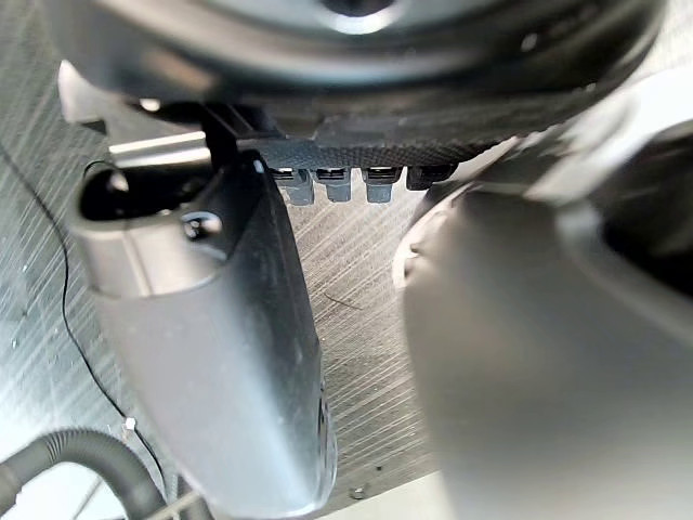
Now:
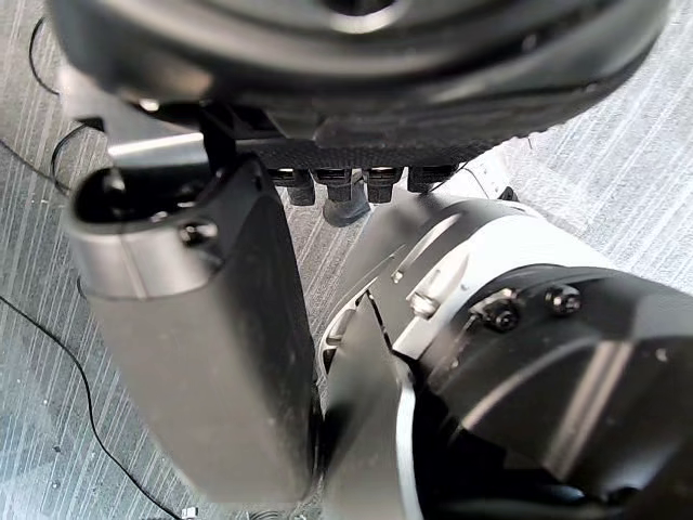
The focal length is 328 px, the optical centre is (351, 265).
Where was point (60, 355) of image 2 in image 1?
[50, 232]
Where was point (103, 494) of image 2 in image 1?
[56, 366]
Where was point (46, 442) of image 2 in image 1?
[16, 302]
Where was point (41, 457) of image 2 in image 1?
[9, 314]
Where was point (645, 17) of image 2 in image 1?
on the gripper
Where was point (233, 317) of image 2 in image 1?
on the gripper
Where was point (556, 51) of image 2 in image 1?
on the gripper
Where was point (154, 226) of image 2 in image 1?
on the gripper
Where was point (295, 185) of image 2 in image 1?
on the gripper
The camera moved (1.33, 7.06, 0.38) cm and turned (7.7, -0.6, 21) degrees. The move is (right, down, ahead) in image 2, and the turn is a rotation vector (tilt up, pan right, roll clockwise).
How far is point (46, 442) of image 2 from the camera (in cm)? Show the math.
Match in image 1: (16, 302)
Lens distortion: small
Without the rotation = (16, 302) rotated by (-7.7, 0.6, -21) degrees = (51, 469)
Disparity in y = 469 - 442 = 27 px
Pixels from centre = 469 - 265 = 204 px
Depth = (focal length · move down - pixels from centre · move ahead) / disparity = (328 · 7.06 - 204 · 0.38) / 27 = (2315.68 - 77.52) / 27 = 2238.16 / 27 = 82.9 cm
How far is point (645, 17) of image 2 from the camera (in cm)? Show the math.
Match in image 1: it moves with the camera, so can't triangulate
Depth ≈ 4.5 cm
